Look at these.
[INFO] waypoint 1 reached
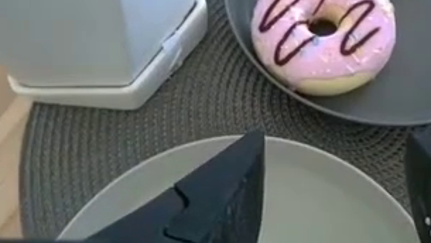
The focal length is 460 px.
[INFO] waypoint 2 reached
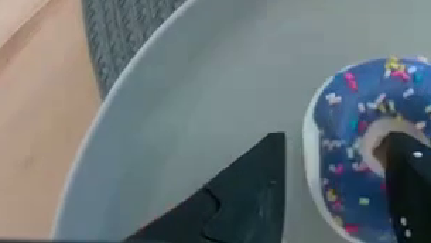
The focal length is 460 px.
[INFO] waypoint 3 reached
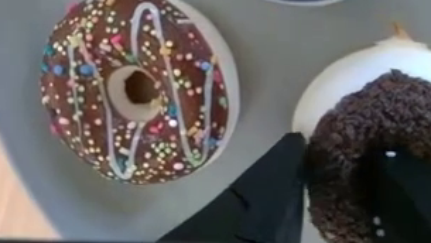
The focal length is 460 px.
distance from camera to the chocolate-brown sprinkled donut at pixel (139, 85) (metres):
0.110
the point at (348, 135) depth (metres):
0.089
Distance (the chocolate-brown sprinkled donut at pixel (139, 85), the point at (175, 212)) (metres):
0.040
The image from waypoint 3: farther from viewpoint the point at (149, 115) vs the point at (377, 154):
point at (149, 115)
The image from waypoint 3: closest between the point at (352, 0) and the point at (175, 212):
point at (352, 0)
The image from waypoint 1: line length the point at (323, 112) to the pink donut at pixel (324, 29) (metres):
0.048
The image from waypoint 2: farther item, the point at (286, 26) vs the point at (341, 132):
point at (286, 26)
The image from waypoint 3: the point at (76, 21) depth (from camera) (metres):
0.105
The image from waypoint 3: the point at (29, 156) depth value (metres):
0.121
